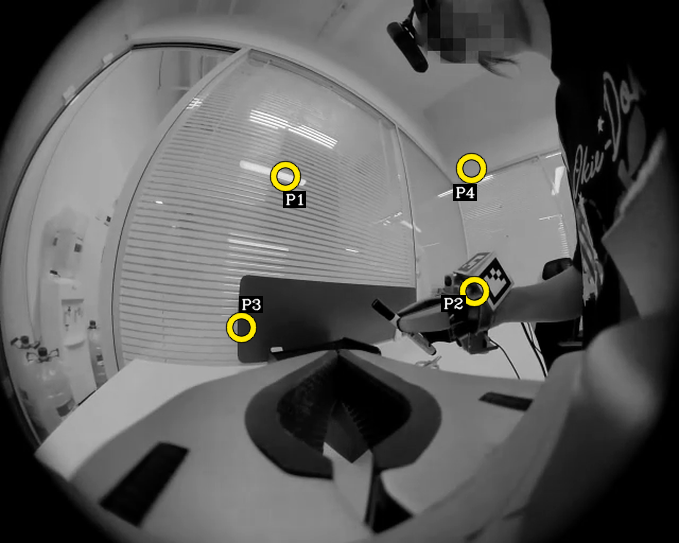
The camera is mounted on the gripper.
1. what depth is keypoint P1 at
51.3 centimetres
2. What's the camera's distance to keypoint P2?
19.5 centimetres
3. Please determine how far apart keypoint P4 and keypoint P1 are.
227.0 centimetres
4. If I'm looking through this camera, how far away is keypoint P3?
35.6 centimetres
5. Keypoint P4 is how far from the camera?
144.6 centimetres
